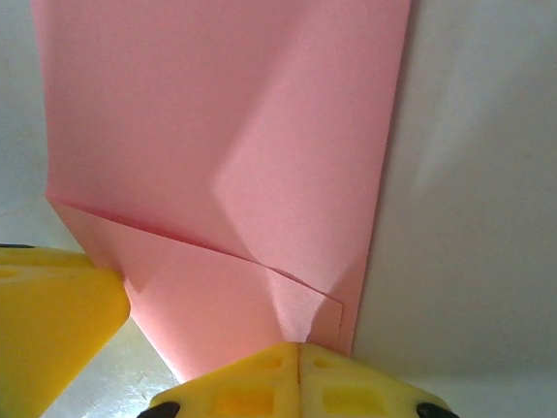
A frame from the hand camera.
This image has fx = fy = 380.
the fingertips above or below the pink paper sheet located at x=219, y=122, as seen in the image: Below.
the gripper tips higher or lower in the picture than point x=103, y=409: Higher.
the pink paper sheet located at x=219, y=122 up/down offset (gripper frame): Up: 5.6 cm.
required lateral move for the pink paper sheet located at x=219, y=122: Left.
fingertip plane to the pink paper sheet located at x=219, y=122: 1.1 cm.
